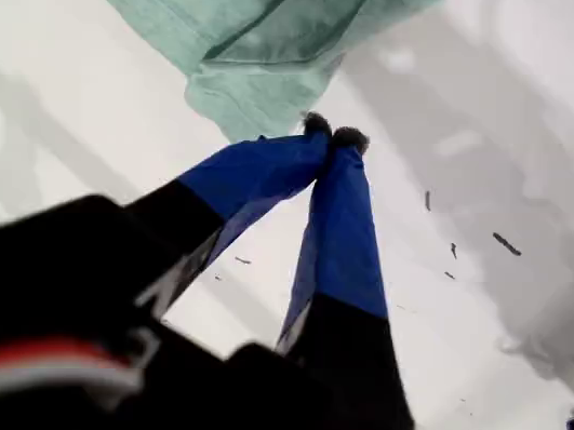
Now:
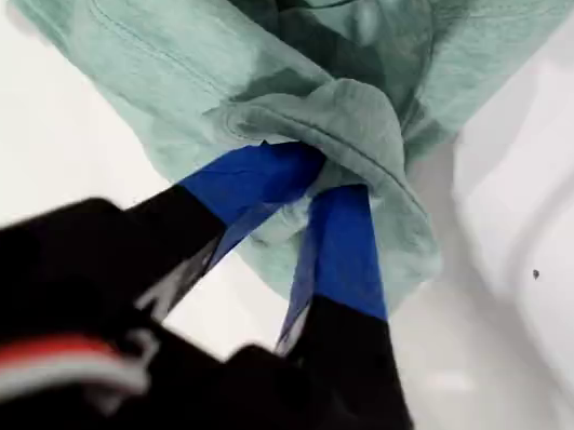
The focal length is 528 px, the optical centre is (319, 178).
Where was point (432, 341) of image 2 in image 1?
[536, 20]
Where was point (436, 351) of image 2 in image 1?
[539, 31]
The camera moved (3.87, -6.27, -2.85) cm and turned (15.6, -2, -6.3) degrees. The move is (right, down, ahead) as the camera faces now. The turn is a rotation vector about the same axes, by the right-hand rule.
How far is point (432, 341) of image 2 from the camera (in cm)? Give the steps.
Same point in image 1: (536, 20)
Lens distortion: small
Corrected for the turn = (536, 20) rotated by (-15.6, 2, 6.3) degrees = (557, 192)
Disparity in y = 192 − 341 = -149 px
Pixels from centre = 192 − 178 = 14 px
Depth = (focal length × move down − pixels from centre × move ahead) / disparity = (528 × (-6.27) − 14 × (-2.85)) / (-149) = (-3310.56 − (-39.9)) / (-149) = -3270.66 / (-149) = 22.0 cm
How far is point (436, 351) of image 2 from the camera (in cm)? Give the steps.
Same point in image 1: (539, 31)
Lens distortion: small
Corrected for the turn = (539, 31) rotated by (-15.6, 2, 6.3) degrees = (561, 202)
Disparity in y = 202 − 351 = -149 px
Pixels from centre = 202 − 178 = 24 px
Depth = (focal length × move down − pixels from centre × move ahead) / disparity = (528 × (-6.27) − 24 × (-2.85)) / (-149) = (-3310.56 − (-68.4)) / (-149) = -3242.16 / (-149) = 21.8 cm
